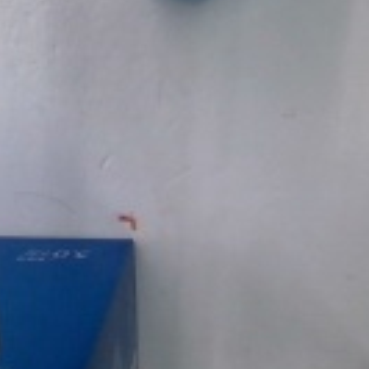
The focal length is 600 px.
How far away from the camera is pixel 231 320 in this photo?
1.115 feet

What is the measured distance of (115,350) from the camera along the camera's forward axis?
0.251 meters

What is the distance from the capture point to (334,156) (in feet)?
1.042

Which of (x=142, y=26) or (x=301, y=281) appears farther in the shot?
(x=301, y=281)

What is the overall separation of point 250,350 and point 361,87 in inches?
6.29

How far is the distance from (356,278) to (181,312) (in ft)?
0.330

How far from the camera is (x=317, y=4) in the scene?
30.2 cm

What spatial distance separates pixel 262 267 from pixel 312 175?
0.058 m

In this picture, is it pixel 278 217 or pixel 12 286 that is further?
pixel 278 217

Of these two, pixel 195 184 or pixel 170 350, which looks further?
pixel 170 350

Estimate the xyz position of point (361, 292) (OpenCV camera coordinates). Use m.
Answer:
(0.101, 0.062, 0.333)

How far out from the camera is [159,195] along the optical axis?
1.070 ft

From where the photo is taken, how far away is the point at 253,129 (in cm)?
31.6

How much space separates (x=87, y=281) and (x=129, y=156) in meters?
0.078

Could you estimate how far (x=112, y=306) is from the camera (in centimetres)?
25.1

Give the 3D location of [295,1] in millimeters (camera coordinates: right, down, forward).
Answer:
(56, -91, 302)

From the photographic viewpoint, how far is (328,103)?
312mm
